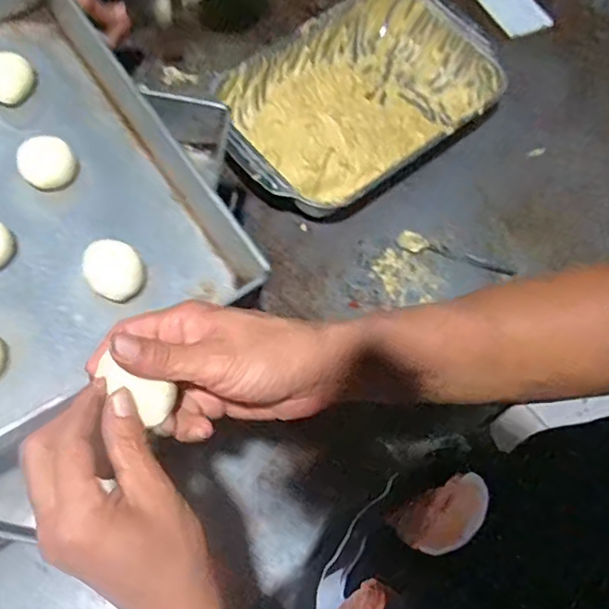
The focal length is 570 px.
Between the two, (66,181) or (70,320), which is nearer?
(70,320)

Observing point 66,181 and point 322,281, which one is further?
point 322,281

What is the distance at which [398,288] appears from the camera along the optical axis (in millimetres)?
827

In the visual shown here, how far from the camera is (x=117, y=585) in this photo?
0.856 ft

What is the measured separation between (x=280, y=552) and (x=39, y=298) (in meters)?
0.391

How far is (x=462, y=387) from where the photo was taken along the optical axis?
37.2cm

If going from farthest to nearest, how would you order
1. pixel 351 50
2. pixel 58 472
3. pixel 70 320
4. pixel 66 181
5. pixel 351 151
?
pixel 351 50
pixel 351 151
pixel 66 181
pixel 70 320
pixel 58 472

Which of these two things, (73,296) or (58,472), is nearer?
(58,472)

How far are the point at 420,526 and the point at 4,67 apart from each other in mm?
560

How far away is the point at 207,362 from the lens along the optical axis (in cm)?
31.1

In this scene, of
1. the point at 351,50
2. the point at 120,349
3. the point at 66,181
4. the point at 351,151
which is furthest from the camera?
the point at 351,50

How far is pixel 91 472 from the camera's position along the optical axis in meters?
0.267

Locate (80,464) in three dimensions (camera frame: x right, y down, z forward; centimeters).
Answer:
(-11.3, 8.1, 26.7)

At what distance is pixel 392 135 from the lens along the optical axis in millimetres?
918

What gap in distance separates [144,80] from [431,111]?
0.452 metres

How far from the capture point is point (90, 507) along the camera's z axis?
0.257 m

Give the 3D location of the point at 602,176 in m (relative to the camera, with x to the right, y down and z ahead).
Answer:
(0.435, -0.183, 0.986)

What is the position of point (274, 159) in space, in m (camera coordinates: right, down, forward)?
(-0.049, -0.198, 0.830)

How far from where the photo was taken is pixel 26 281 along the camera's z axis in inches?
19.11

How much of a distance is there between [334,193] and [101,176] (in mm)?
388

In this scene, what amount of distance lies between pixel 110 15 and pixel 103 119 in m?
0.326

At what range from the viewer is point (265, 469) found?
2.214 feet

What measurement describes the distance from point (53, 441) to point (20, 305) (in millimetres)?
241
